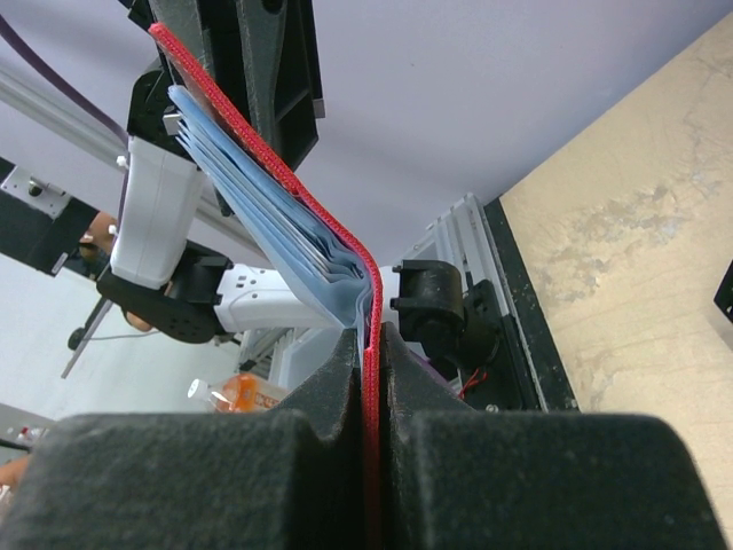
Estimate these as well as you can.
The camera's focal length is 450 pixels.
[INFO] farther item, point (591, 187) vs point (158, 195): point (591, 187)
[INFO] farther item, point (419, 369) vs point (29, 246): point (29, 246)
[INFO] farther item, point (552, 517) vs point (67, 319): point (67, 319)
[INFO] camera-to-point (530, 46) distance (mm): 580
